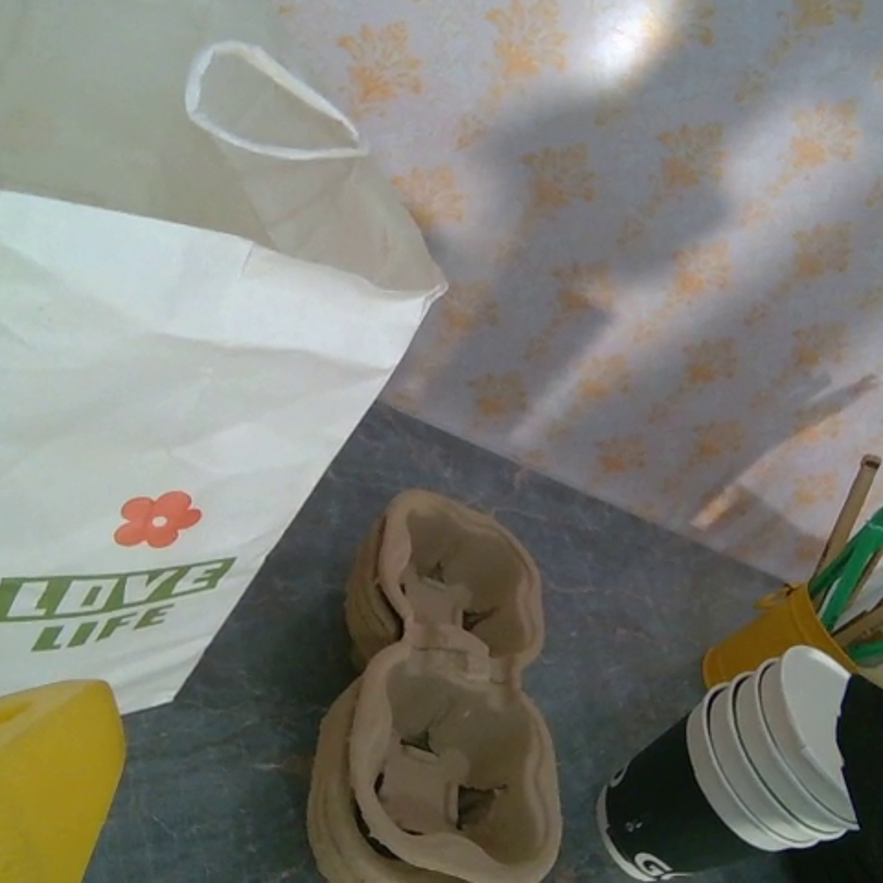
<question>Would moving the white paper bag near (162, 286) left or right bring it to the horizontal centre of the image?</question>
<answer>right</answer>
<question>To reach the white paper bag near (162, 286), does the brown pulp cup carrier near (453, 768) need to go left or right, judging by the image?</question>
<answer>left</answer>
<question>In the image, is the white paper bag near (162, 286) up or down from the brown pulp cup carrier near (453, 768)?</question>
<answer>up</answer>
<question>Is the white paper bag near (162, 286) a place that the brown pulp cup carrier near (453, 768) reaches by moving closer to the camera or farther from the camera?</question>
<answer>closer</answer>
